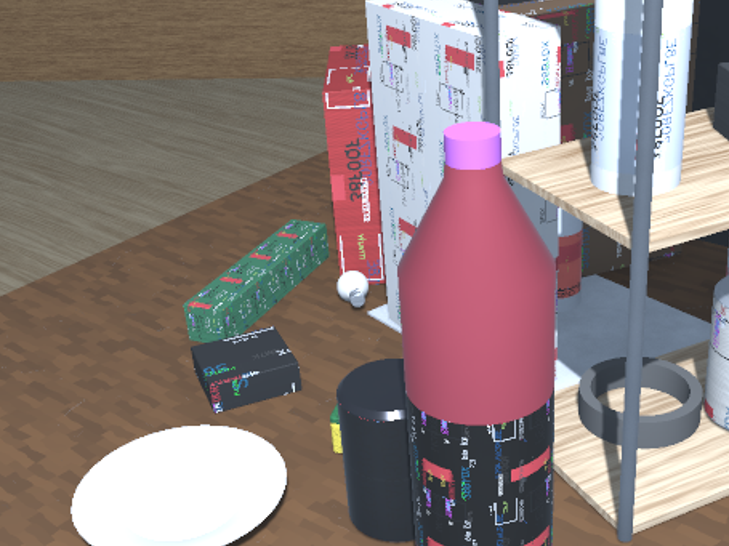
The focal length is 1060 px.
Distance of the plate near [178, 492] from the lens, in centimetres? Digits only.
79.7

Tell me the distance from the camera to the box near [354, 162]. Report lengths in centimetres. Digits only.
102.6

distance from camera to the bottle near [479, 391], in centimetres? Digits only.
57.6

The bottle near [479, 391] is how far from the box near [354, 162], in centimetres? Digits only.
48.7

